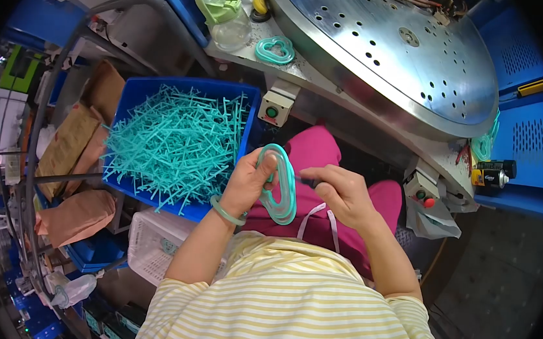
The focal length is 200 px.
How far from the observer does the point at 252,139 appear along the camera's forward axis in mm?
942

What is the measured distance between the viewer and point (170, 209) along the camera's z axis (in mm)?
687

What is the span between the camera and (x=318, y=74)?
50.9 centimetres

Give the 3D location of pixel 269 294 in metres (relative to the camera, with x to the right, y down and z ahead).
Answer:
(-0.001, 0.166, 0.227)

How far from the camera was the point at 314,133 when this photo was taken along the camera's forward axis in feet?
1.831

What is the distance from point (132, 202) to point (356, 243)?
1.882 metres

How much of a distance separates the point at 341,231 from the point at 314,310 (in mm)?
272

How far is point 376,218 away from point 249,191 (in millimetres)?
214

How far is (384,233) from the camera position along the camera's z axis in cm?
27.4

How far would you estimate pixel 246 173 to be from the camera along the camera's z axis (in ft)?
1.036

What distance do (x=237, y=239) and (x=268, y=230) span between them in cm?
7.8

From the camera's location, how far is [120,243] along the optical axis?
121.2 centimetres

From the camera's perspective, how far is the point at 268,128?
1033 millimetres

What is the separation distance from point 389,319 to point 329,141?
476 millimetres

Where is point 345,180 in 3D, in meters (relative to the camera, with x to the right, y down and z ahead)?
(0.110, 0.015, 0.280)

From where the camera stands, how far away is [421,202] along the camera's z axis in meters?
0.524

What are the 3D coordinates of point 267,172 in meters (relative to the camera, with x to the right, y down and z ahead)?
(-0.006, 0.004, 0.300)

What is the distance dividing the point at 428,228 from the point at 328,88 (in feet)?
2.571
